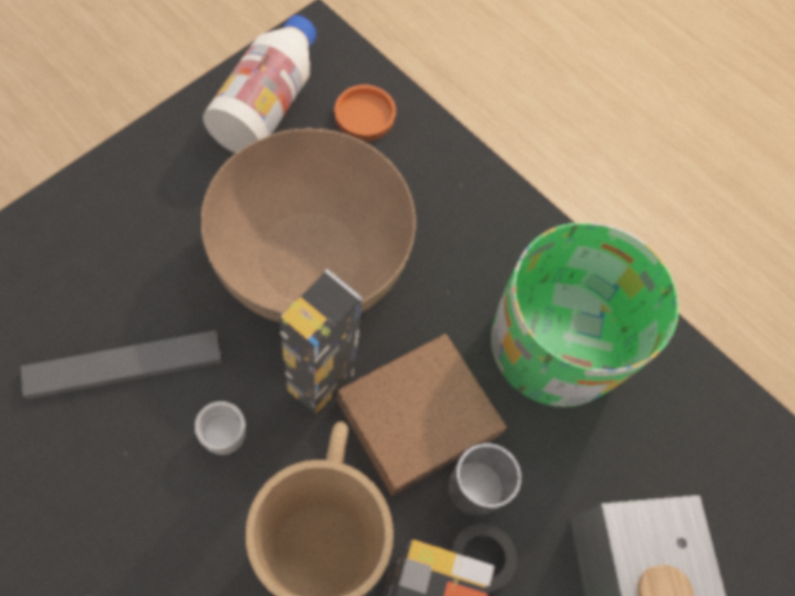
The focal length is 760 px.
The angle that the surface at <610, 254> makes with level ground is 89°.
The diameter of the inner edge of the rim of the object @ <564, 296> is 12 centimeters.
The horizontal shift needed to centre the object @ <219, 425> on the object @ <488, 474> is 20 centimeters.
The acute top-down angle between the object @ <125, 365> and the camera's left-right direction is 14°.
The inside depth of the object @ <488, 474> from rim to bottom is 5 centimeters.
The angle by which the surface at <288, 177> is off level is 49°.
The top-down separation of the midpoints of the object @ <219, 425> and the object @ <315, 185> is 17 centimeters.
